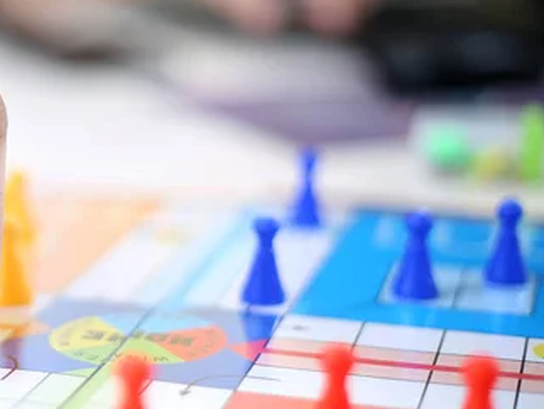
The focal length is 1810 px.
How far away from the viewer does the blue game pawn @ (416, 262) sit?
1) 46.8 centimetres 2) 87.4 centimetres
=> 1
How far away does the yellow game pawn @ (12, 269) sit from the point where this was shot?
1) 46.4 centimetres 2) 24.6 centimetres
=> 1
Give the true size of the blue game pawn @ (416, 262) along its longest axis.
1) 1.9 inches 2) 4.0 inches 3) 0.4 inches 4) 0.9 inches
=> 4
